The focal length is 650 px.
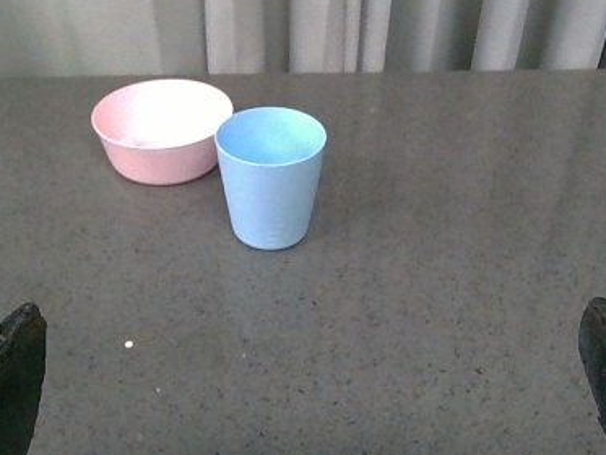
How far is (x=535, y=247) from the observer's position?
48.3 centimetres

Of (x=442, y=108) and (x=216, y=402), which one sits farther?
(x=442, y=108)

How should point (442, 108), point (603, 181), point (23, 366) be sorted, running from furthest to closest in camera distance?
point (442, 108) > point (603, 181) > point (23, 366)

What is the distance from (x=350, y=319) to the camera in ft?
1.38

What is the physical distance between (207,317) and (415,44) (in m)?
0.44

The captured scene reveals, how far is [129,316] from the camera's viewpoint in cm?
41.3

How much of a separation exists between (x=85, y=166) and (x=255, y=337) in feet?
0.81

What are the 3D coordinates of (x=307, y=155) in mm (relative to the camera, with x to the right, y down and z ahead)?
(3, -52, 463)

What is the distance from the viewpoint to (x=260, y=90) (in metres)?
0.67

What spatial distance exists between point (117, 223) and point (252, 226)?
111 millimetres

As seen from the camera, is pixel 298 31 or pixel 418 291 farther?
pixel 298 31

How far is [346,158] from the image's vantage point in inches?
22.45

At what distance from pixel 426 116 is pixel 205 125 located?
219 mm

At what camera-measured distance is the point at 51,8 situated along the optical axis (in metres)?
0.66

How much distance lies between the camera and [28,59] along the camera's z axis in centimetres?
69.8

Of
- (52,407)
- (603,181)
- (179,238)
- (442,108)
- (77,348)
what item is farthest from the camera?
(442,108)

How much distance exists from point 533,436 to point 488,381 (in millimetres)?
38

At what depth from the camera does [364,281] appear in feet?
1.47

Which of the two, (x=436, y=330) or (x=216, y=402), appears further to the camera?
(x=436, y=330)

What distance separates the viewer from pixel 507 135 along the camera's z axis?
612 millimetres

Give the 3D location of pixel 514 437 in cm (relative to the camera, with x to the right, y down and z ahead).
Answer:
(11.0, 11.0, 35.8)

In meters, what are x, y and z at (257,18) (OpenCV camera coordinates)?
(-0.048, -0.223, 0.674)

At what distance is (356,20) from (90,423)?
0.49 metres
